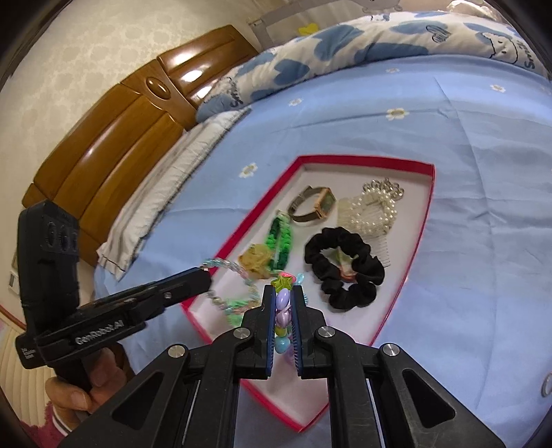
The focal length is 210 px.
> Would a camera move just long enough to touch the watch be too short to touch the black scrunchie?
No.
> If the arm drove the camera straight at either of the yellow charm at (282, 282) or the watch at the same speed, which would leave less time to stop before impact?
The yellow charm.
> If the black scrunchie were mistakenly moved to exactly where the yellow charm is, would it shift to the left or right?
Left.
> Which direction, left or right as seen in the image, should the yellow charm be nudged to get it closer to the black scrunchie?
Right.
